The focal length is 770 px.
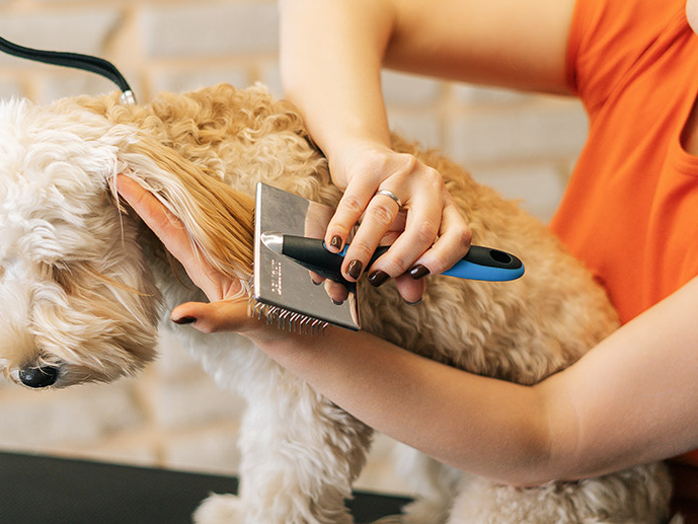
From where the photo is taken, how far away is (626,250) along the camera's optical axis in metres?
0.82

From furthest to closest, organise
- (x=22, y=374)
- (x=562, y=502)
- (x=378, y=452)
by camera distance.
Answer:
(x=378, y=452)
(x=562, y=502)
(x=22, y=374)

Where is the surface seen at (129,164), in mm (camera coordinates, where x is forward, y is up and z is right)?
(566, 72, -163)

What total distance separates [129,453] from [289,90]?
91 cm

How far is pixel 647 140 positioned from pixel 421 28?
27 cm

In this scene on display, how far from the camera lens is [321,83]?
0.73m

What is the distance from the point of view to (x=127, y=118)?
61cm

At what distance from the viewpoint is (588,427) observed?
67 cm

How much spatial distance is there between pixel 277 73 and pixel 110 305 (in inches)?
29.8

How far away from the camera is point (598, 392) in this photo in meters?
0.66

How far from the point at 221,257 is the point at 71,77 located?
0.81 m

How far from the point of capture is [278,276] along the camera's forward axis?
0.50 m

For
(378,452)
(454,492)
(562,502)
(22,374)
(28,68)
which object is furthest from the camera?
(378,452)

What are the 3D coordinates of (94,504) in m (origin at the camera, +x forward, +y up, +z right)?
(1.00, -0.32, -0.34)

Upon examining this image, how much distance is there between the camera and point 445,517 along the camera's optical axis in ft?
3.02

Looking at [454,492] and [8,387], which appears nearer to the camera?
[454,492]

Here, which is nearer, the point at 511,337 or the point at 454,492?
the point at 511,337

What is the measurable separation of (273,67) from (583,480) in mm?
838

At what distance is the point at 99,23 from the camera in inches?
46.8

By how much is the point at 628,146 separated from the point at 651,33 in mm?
131

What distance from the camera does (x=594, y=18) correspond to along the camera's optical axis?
867 mm

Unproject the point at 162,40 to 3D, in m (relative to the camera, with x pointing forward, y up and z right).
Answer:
(1.21, 0.35, -0.30)
